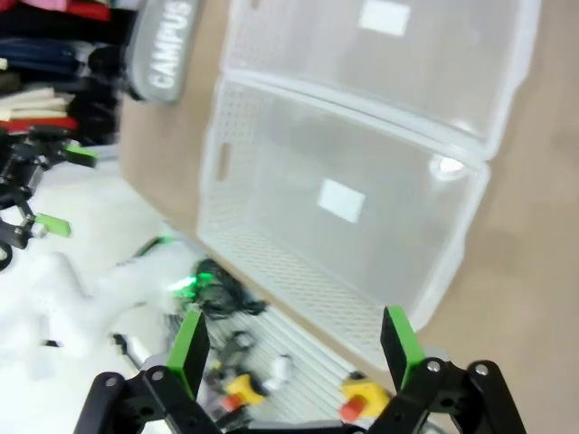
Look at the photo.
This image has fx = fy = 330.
Question: camera to pixel (361,175) distance pls
[cm] Round it. Say it as you would aloud.
Answer: thirty-four centimetres

Question: I want to know how far pixel (558,311) is from pixel (150,62). [cm] Round it. Say it as you would aloud.
Answer: sixty-one centimetres

Question: Estimate the real-world distance between pixel (455,325) and pixel (184,169). [cm] Round it. Say it as you would aloud.
Answer: forty-seven centimetres

Question: Compute the depth of pixel (132,47) in camera coordinates. [cm] Round it. Say it as you would aloud.
Answer: forty centimetres

Question: Depth estimate for pixel (150,62), please. [cm] Round it. Say it as you would aloud.
Answer: forty-three centimetres

Question: Would you say pixel (392,103) sits under 14 centimetres away from the camera? Return a boolean.
Answer: false

Question: depth of pixel (184,169)
[cm] Round it. Say it as you would aloud.
Answer: fifty-three centimetres

Question: I want to know how far pixel (455,325) is from the camera. [cm] Round it. Say it as you would aloud.
Answer: thirty-one centimetres

